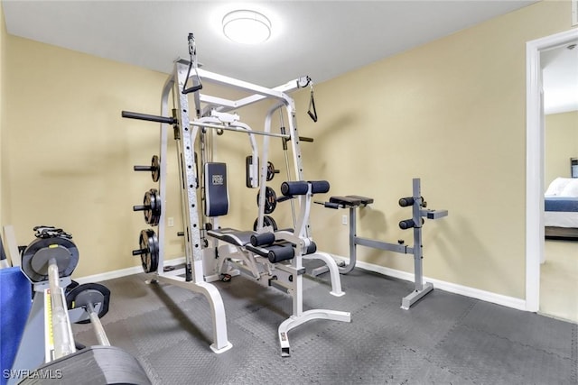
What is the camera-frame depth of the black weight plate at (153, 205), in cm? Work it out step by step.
Edges: (151, 188), (153, 226)
Physical size across the view: about 35.5 cm
Apparent size = sqrt((153 - 151)^2 + (226 - 188)^2) = 38 px
Focal length: about 270 px
Distance = focal length * physical size / apparent size = 270 * 35.5 / 38 = 252.2 cm
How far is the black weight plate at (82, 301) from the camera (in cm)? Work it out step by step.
Edges: (66, 302), (109, 302)
Physical size across the view: about 17.7 cm
Apparent size = 109 - 66 = 43 px
Distance = focal length * physical size / apparent size = 270 * 17.7 / 43 = 111.1 cm
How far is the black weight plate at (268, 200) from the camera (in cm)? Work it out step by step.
Edges: (267, 186), (267, 214)
Physical size across the view: about 35.8 cm
Apparent size = 214 - 186 = 28 px
Distance = focal length * physical size / apparent size = 270 * 35.8 / 28 = 345.2 cm
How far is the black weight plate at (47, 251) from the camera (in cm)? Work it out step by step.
Edges: (21, 258), (78, 258)
Physical size across the view: about 23.1 cm
Apparent size = 78 - 21 = 57 px
Distance = focal length * physical size / apparent size = 270 * 23.1 / 57 = 109.4 cm
